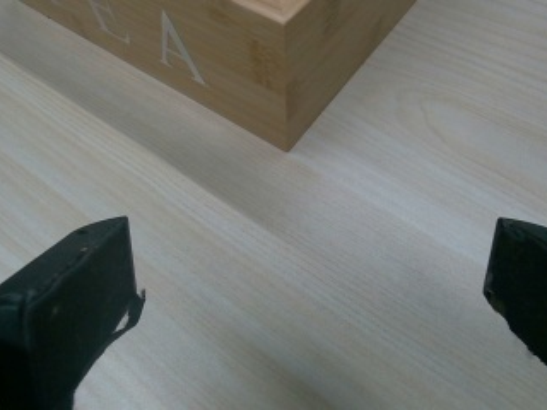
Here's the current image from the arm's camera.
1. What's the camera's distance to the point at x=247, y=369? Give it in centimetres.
14.4 cm from the camera.
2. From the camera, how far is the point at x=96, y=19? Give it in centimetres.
Its depth is about 20.3 cm.
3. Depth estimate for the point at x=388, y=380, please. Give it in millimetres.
The depth is 140 mm.
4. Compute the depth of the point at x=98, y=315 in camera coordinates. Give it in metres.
About 0.072 m.
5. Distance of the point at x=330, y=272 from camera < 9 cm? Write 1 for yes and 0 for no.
0
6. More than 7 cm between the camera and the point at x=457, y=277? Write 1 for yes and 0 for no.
1
